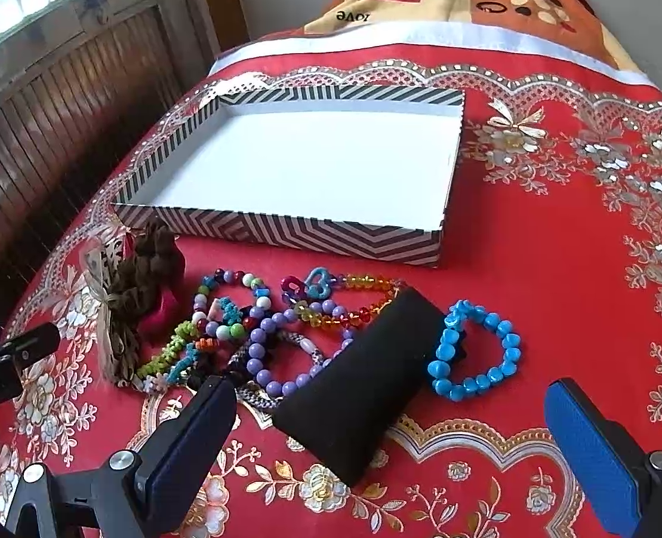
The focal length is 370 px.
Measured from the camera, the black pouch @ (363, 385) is 0.179 metres away.
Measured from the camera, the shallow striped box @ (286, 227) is 0.264 metres away.
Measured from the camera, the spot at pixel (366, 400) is 0.175 metres away.
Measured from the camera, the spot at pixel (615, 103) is 0.332 metres away.
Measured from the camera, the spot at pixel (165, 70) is 0.656 metres away.
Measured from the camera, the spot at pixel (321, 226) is 0.251 metres away.
